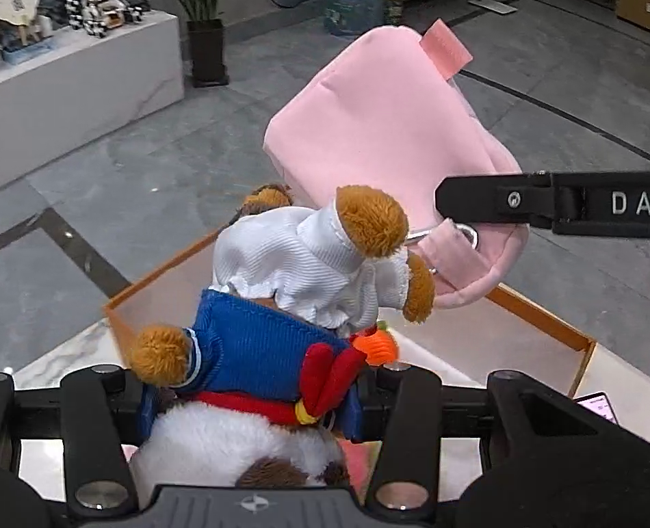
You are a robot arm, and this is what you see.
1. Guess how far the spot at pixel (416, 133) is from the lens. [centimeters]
20.0cm
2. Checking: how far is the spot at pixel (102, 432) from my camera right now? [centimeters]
7.6cm
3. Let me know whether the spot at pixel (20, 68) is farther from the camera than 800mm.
yes
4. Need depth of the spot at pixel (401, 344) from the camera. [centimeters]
48.0cm
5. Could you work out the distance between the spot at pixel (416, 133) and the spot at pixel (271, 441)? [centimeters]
14.1cm
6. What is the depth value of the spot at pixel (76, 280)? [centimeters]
102.8cm
